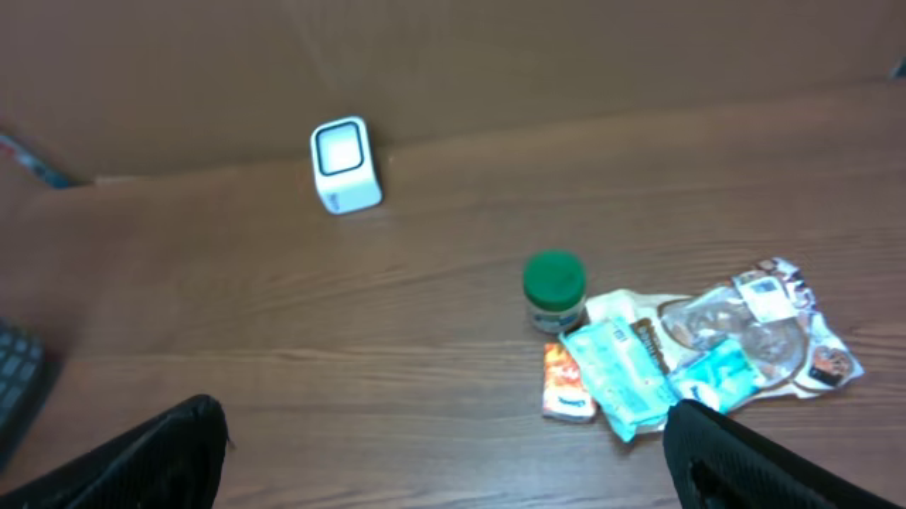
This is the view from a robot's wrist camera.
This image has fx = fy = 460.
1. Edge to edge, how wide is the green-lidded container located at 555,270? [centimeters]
6.2 cm wide.
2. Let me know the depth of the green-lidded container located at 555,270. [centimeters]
It's 48.8 cm away.
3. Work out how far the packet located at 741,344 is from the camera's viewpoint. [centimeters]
I'd say 46.3 cm.
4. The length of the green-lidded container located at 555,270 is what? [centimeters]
Probably 9.3 cm.
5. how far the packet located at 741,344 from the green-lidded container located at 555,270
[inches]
I get 7.9 in.
